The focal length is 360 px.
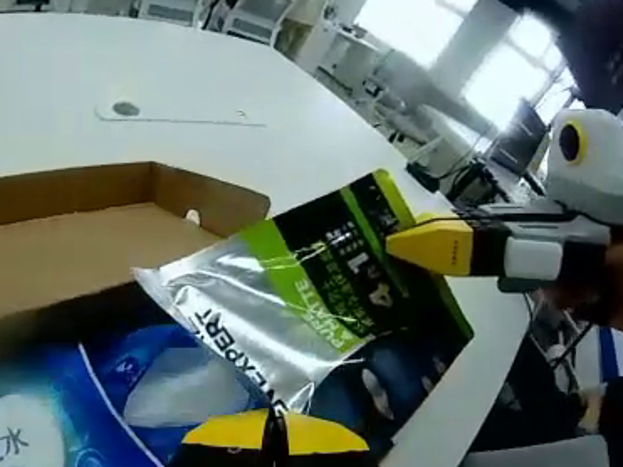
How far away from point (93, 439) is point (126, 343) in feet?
0.193

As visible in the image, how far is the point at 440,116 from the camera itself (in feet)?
7.127

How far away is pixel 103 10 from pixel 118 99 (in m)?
2.558

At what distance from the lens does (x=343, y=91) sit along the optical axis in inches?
169.84

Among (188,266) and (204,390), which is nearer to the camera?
(188,266)

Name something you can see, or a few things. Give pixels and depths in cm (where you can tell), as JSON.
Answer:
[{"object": "flat cable plate", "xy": [177, 113]}, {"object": "white table", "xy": [61, 88], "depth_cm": 39.5}]

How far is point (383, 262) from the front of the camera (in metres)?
0.189

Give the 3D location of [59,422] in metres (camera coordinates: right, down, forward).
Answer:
(-0.125, 0.095, 0.125)

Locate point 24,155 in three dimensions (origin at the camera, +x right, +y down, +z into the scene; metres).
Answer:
(-0.307, -0.090, 0.283)

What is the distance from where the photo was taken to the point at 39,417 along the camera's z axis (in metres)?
0.121

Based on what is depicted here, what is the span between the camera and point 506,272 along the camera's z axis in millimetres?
165

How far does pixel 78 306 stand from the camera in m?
0.145

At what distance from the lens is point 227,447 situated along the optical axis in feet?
0.238

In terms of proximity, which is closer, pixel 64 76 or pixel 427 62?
pixel 64 76

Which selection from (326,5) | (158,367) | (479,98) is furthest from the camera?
(479,98)

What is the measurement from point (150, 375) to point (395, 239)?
6.09 inches

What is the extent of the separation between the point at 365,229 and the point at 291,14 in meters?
3.467

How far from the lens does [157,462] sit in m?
0.139
